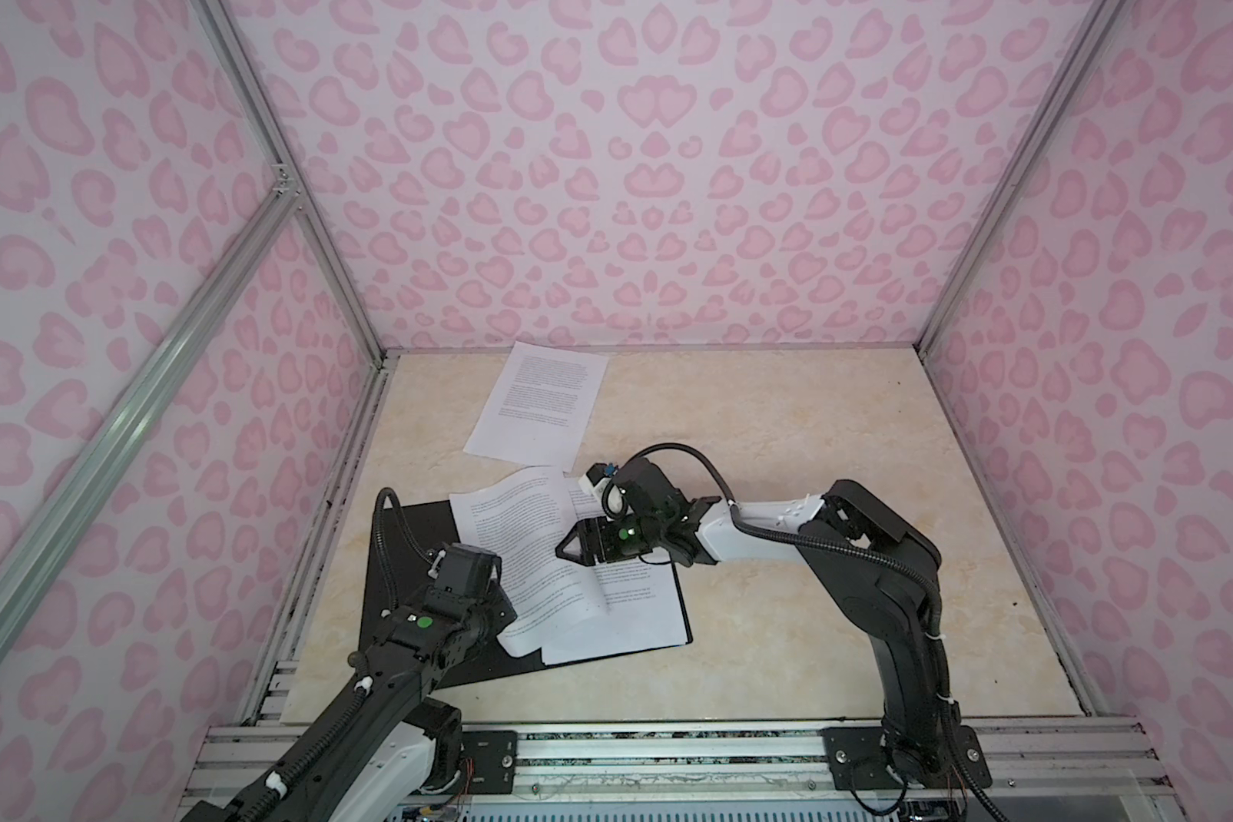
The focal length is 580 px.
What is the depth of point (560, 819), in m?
0.713
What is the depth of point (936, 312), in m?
1.195
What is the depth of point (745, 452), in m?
1.069
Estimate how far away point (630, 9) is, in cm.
80.0
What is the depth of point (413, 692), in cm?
56.1
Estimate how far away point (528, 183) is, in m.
0.988
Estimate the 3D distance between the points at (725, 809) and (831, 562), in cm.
41.4
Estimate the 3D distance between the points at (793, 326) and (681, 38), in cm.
61.5
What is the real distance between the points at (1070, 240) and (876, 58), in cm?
40.7
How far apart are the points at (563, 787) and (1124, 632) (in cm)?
79.7
